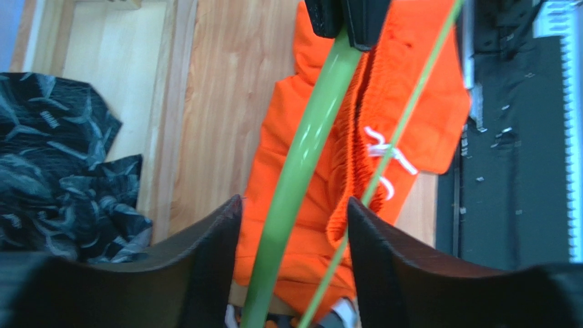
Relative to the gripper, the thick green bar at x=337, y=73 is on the right.
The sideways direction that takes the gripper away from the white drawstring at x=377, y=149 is left.
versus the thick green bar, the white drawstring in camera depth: farther
